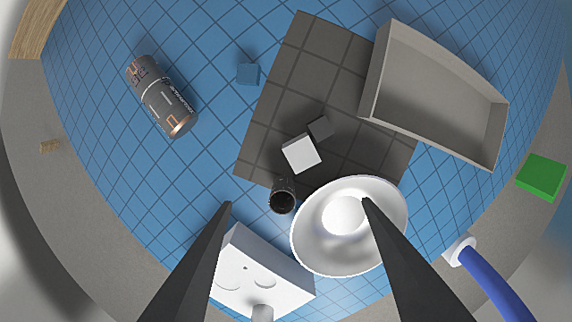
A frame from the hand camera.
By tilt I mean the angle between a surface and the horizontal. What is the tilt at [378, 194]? 47°
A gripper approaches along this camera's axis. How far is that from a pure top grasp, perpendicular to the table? 14°
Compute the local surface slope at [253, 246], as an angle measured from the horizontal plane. 90°
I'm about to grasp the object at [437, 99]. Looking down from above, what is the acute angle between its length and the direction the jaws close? 16°
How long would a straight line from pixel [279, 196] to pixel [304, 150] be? 84 mm
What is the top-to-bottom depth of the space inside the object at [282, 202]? 54 mm
